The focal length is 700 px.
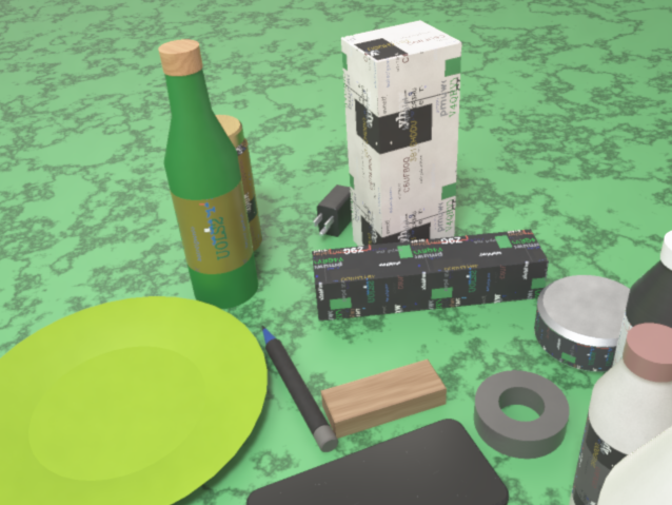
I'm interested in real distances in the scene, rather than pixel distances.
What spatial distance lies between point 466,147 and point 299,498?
51.8cm

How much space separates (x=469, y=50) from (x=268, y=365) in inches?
28.81

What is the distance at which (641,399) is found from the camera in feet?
1.19

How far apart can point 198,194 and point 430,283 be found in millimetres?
206

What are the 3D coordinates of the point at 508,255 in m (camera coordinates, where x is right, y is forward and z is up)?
(0.147, 0.599, -0.003)

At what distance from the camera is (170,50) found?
51.5 cm

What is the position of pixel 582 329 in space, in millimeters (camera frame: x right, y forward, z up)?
(187, 530, -58)

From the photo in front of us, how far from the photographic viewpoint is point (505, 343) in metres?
0.57

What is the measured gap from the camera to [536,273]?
598 millimetres

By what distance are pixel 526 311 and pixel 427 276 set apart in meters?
0.09

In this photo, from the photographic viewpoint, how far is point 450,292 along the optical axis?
60.2 centimetres

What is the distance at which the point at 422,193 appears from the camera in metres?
0.62

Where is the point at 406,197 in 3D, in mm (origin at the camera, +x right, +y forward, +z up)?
(62, 617, 48)

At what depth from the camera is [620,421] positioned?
37.0 cm

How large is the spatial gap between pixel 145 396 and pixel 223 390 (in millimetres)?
62

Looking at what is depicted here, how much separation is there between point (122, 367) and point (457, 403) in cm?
27.0

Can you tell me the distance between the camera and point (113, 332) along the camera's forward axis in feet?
1.97

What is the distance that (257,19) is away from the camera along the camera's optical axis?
4.288 ft
